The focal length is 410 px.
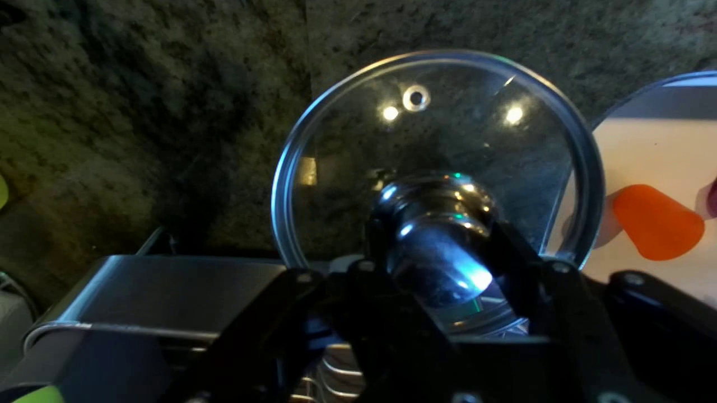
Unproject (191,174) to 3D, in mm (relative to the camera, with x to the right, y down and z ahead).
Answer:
(-136, -23, 330)

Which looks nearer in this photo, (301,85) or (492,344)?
(492,344)

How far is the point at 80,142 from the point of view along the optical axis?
1.049 feet

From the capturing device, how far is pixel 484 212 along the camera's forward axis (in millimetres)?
167

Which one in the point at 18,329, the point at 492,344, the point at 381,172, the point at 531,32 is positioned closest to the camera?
the point at 492,344

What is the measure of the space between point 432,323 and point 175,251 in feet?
1.075

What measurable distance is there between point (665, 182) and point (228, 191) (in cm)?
55.5

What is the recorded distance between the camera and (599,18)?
25.0 cm

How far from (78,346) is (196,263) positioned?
0.084 m

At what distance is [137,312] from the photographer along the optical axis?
261mm

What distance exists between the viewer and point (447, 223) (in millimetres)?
154

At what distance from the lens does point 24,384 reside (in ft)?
0.741

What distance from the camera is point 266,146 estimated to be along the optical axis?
311 millimetres

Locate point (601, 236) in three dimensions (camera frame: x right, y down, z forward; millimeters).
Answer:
(346, 48, 594)

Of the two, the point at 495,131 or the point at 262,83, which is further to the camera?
the point at 262,83

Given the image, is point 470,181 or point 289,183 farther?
point 289,183

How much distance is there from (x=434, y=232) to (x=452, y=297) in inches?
1.15

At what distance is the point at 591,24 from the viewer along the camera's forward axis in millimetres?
252

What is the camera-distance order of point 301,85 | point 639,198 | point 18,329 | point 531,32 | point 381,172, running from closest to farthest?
point 381,172 < point 531,32 < point 301,85 < point 18,329 < point 639,198

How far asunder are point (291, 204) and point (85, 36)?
0.662 feet

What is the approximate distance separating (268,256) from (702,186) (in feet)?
1.868

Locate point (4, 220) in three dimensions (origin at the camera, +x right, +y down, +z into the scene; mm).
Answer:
(-321, 15, 370)

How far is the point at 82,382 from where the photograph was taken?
0.250 m
